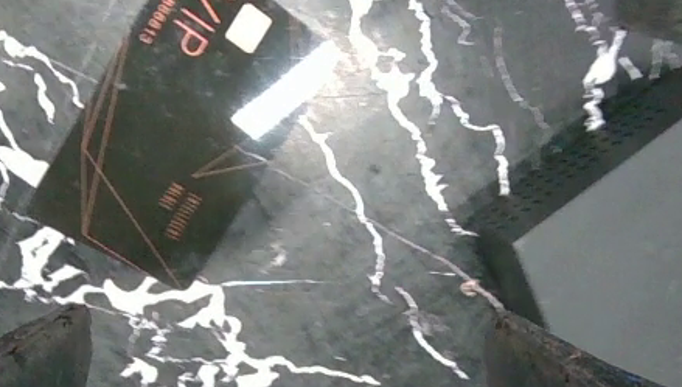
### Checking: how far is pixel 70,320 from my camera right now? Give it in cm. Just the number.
13.4

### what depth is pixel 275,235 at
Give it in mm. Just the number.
208

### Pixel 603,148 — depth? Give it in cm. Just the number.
23.7

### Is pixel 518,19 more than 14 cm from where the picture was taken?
Yes

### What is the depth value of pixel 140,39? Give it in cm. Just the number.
17.6

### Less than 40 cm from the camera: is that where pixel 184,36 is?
Yes

